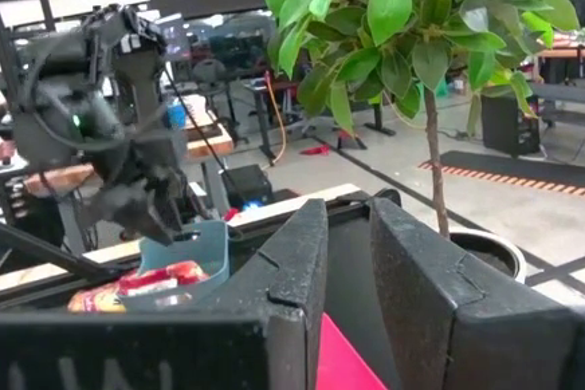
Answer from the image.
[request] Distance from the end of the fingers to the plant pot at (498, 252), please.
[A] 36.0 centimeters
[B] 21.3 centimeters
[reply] [A]
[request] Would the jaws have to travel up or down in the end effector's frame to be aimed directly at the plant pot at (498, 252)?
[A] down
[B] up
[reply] [A]
